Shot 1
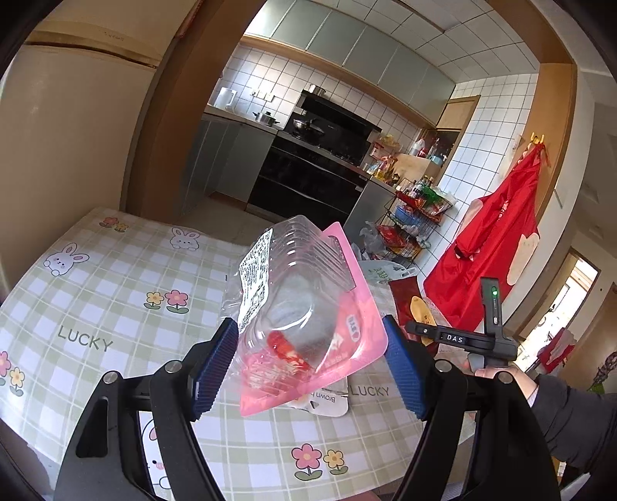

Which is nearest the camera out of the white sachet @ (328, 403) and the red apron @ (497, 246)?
white sachet
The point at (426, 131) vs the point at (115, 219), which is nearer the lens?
point at (115, 219)
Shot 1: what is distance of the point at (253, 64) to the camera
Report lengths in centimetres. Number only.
189.8
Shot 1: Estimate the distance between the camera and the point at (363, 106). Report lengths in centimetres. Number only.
217.8
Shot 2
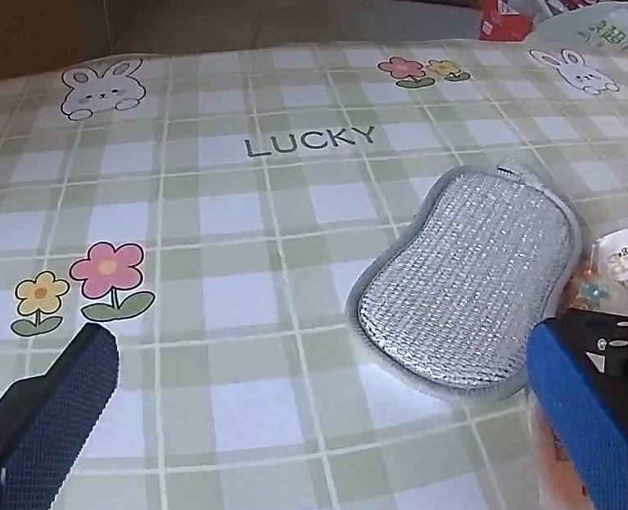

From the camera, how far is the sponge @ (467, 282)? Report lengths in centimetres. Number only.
24.5
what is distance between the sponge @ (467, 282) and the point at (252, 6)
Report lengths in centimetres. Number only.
172.7
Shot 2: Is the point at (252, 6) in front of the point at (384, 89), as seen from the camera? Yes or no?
No.
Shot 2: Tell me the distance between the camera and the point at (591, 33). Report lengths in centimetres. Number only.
109.6
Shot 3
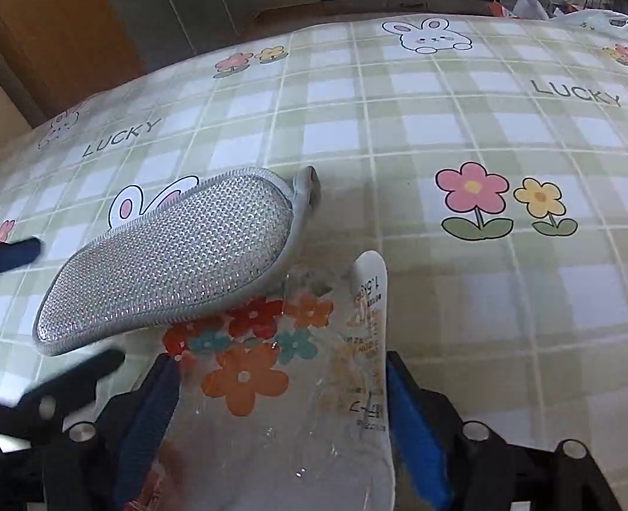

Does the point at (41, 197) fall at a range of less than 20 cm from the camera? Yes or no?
No.
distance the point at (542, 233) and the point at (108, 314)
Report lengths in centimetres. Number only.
20.9
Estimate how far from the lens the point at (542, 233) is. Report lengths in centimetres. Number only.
15.8
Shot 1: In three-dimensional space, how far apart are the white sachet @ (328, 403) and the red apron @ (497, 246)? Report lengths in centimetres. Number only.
94.8
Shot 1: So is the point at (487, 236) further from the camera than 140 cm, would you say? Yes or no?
No.
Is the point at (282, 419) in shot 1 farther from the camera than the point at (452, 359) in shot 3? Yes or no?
Yes.
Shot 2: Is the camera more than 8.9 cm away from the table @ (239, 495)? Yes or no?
Yes.
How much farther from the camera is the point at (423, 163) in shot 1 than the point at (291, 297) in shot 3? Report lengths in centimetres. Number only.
164.3
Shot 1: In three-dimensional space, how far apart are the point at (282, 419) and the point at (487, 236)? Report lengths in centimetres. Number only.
109.2
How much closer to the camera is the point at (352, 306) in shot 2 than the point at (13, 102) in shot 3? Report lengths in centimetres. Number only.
27.3
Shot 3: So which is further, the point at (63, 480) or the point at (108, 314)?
point at (108, 314)
